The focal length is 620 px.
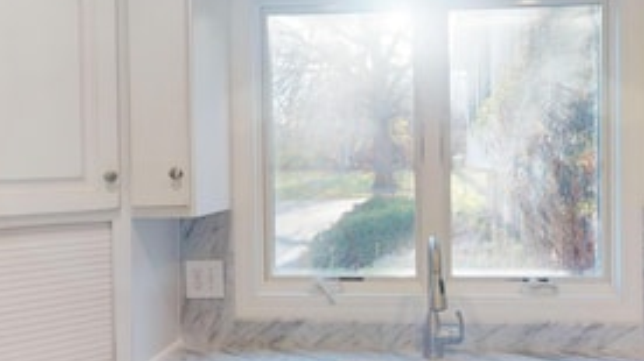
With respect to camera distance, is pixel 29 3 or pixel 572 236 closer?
pixel 29 3

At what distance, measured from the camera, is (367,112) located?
200 cm

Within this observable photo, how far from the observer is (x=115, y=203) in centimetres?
167

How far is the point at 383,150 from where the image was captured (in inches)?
78.5

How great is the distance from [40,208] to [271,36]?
885 millimetres

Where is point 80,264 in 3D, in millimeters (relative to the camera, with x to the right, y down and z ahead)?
(-599, 211, 1656)

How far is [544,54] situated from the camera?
6.16ft

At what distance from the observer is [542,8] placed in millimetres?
1872

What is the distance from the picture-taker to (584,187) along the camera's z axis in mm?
1867

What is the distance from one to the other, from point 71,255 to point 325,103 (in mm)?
863

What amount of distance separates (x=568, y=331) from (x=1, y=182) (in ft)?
5.17

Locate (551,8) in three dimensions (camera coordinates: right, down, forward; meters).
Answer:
(0.73, -0.55, 1.87)

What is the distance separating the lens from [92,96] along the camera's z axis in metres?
1.62

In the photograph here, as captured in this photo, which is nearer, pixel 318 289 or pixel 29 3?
pixel 29 3

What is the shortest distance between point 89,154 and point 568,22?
1.44 m

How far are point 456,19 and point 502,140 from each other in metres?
0.41

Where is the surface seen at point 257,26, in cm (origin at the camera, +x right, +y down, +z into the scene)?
(-20, -50, 202)

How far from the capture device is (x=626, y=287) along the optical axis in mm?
1798

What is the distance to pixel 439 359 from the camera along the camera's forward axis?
5.92ft

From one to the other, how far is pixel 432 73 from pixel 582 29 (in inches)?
19.3

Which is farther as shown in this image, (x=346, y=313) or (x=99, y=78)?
(x=346, y=313)
